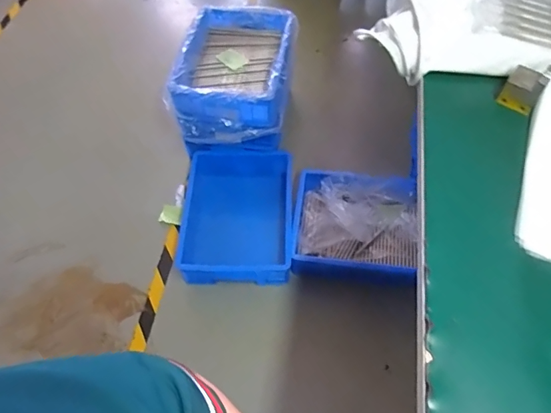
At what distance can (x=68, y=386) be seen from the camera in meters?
0.23

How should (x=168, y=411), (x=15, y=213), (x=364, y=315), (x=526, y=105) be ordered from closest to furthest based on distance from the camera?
(x=168, y=411), (x=526, y=105), (x=364, y=315), (x=15, y=213)

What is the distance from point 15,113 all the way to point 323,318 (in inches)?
54.48

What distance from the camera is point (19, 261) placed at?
125.8 cm

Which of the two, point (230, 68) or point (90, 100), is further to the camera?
point (90, 100)

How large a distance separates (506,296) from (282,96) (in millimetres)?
962

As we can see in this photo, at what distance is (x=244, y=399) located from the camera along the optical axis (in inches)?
43.52

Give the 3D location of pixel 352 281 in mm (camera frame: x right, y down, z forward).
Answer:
(202, 195, 1152)

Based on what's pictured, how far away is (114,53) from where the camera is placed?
188.1 centimetres

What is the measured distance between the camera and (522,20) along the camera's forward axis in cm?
58.3

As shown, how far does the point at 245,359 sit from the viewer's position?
3.814 ft

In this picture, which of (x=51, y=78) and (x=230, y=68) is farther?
(x=51, y=78)

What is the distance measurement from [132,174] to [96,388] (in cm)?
127.7

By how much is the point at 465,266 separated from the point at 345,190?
0.79 m

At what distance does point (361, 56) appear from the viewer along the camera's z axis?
5.714 ft

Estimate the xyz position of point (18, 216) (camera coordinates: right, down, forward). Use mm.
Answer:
(-824, 33, 1427)

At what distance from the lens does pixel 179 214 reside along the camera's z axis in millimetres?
1323

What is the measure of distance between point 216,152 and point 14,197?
665 mm

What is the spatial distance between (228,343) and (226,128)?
1.982 ft

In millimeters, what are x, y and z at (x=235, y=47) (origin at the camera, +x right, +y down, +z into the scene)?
(-127, -505, 1406)

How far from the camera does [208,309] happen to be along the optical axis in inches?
47.79

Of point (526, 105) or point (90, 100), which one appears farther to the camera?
point (90, 100)

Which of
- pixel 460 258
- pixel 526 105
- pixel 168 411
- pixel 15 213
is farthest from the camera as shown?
pixel 15 213
